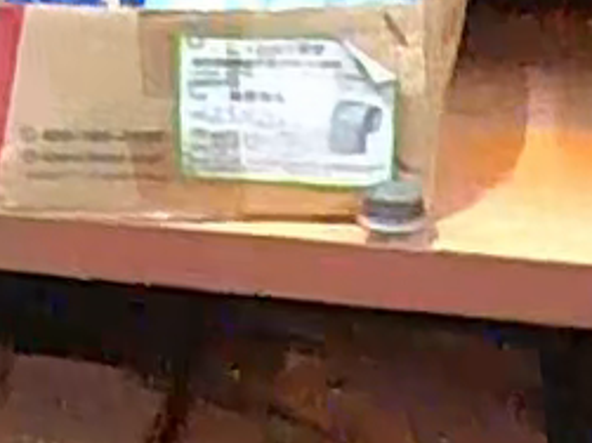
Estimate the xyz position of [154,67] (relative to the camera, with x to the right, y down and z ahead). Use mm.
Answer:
(-59, -65, 598)

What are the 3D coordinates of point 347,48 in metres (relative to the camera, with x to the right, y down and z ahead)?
(0.021, -0.071, 0.589)

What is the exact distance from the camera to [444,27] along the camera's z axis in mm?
613

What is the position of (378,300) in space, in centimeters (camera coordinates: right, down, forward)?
(3.4, 3.3, 60.5)

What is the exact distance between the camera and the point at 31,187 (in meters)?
0.62

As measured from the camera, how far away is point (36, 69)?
598 mm

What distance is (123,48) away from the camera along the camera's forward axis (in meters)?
0.59

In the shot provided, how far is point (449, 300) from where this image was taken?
0.60 metres

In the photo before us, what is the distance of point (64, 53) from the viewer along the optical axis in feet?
1.95

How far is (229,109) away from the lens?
60.5 centimetres

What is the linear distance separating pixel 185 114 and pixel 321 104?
5.8cm

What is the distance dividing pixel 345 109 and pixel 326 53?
27mm

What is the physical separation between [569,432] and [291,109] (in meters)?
0.18

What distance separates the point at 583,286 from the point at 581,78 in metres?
0.24

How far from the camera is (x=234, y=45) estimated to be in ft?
1.93

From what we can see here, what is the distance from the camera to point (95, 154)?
2.028ft
